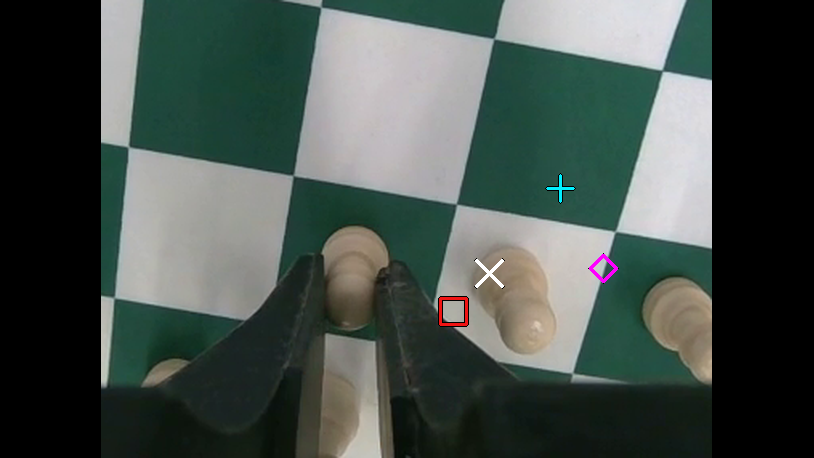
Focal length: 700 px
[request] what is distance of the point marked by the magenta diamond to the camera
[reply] Approx. 16.4 cm.
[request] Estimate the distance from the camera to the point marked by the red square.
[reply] Approx. 16.5 cm.
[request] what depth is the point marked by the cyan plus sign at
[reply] Approx. 15.7 cm.
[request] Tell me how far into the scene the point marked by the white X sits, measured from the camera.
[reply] Approx. 15.9 cm.
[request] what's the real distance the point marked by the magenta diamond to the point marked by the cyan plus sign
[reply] Approx. 2.2 cm.
